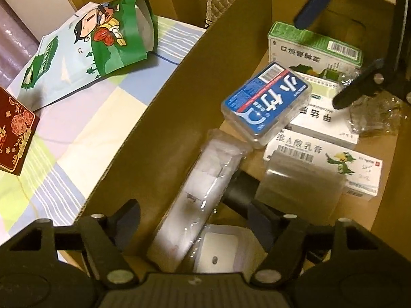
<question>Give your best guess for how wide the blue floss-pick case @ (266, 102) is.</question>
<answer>I'd put it at 2.3in.</answer>
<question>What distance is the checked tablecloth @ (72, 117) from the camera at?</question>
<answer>The depth is 13.4in.</answer>
